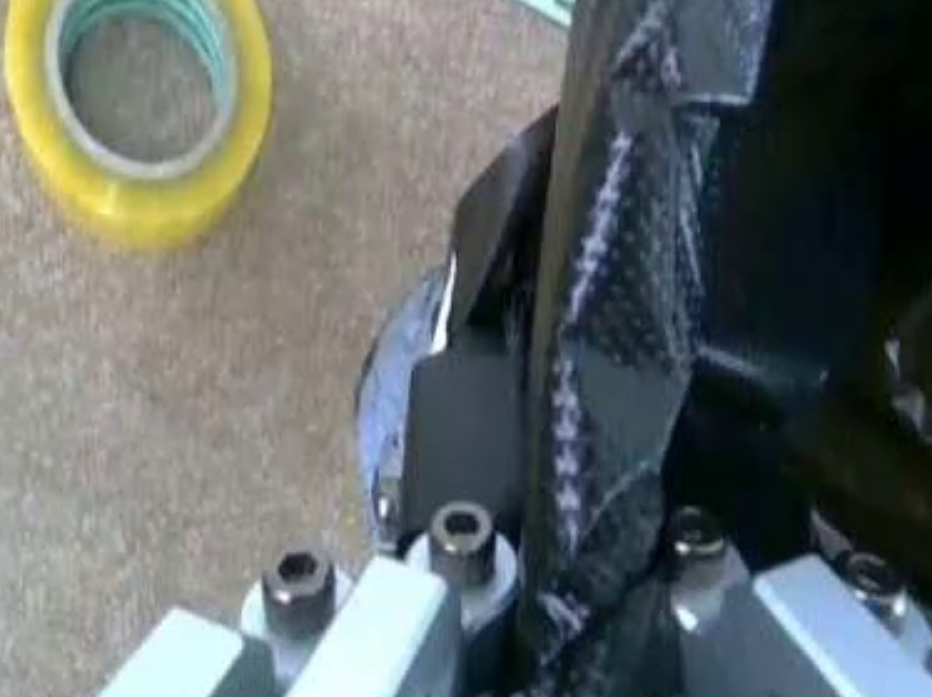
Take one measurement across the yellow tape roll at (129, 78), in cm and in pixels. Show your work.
Physical span: about 12.1 cm
Edges: (6, 78), (270, 78)
Apparent span = 270 - 6 = 264 px
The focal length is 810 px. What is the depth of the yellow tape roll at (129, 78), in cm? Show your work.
Depth = focal length * physical span / apparent span = 810 * 12.1 / 264 = 37.1 cm
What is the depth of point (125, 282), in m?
0.41
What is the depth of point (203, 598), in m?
0.40
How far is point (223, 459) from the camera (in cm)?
41.9
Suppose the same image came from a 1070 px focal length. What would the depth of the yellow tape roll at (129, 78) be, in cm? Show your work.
Depth = focal length * physical span / apparent span = 1070 * 12.1 / 264 = 49.0 cm
